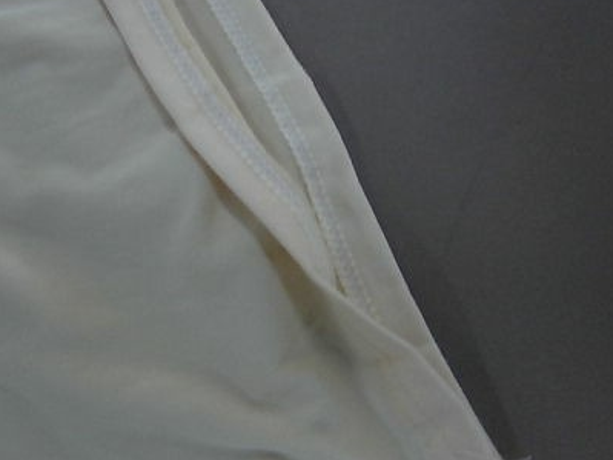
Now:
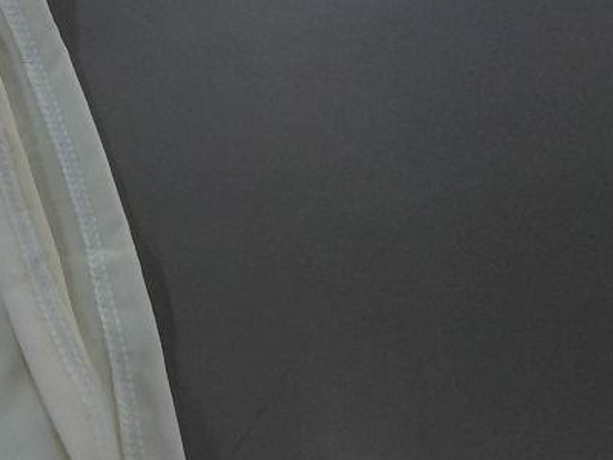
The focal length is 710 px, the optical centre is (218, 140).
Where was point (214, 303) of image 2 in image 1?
[395, 107]
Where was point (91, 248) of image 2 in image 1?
[257, 77]
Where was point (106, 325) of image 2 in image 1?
[290, 146]
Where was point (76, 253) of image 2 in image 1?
[243, 83]
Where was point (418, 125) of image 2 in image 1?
out of view
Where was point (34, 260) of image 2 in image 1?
[203, 97]
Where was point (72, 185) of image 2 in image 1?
[226, 19]
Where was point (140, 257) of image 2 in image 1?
[310, 76]
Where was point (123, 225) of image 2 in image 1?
[286, 48]
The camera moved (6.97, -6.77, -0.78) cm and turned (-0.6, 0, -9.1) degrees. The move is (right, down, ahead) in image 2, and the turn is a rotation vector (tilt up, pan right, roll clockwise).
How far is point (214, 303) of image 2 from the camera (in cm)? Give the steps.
In image 1: (395, 107)
Lens distortion: small
With the camera's turn undone = (395, 107) rotated by (0.6, 0, 9.1) degrees = (399, 128)
Disparity in x = 399 - 214 = 185 px
Pixels from centre = 399 - 218 = 181 px
Depth = (focal length × move right - pixels from centre × move ahead) / disparity = (710 × 6.97 - 181 × (-0.78)) / 185 = (4948.7 - (-141.18)) / 185 = 5089.88 / 185 = 27.5 cm
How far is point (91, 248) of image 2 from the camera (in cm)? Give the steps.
In image 1: (257, 77)
Lens distortion: small
With the camera's turn undone = (257, 77) rotated by (0.6, 0, 9.1) degrees = (267, 77)
Disparity in x = 267 - 91 = 176 px
Pixels from centre = 267 - 218 = 49 px
Depth = (focal length × move right - pixels from centre × move ahead) / disparity = (710 × 6.97 - 49 × (-0.78)) / 176 = (4948.7 - (-38.22)) / 176 = 4986.92 / 176 = 28.3 cm
